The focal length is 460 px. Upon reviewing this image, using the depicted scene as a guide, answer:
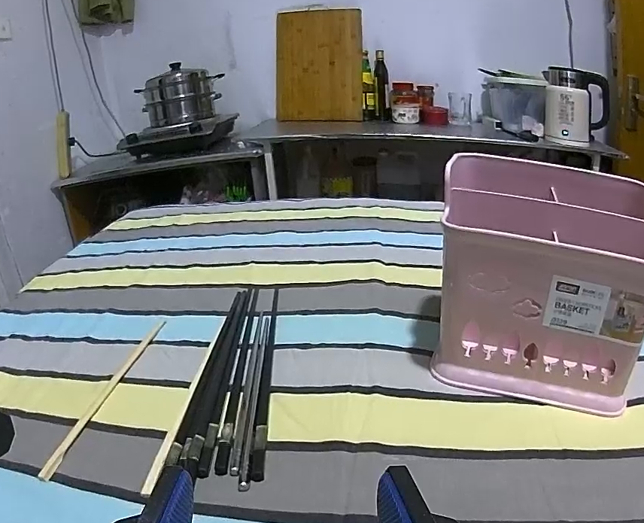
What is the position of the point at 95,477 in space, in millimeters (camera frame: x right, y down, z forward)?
(-136, 125, 231)

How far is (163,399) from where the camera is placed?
299 millimetres

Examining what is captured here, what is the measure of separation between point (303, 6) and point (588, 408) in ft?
5.55

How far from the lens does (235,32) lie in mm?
1620

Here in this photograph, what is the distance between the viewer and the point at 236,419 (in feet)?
0.90

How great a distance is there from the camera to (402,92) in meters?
1.59

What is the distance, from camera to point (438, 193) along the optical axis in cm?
166.1

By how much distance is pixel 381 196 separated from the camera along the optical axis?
1.65 metres

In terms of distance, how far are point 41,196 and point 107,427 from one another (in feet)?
4.45

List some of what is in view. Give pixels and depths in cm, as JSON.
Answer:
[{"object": "chopsticks", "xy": [235, 384], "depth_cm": 30.8}]

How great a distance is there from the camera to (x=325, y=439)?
0.25 metres

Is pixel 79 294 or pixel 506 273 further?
pixel 79 294

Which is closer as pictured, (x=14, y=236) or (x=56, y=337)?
(x=56, y=337)

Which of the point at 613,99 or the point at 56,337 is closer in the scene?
the point at 56,337

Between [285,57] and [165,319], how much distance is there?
1.46 meters

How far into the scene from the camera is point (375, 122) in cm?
155.1

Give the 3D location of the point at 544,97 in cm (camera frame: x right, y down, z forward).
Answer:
(67.9, -53.5, 125.4)

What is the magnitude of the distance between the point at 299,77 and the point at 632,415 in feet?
5.26
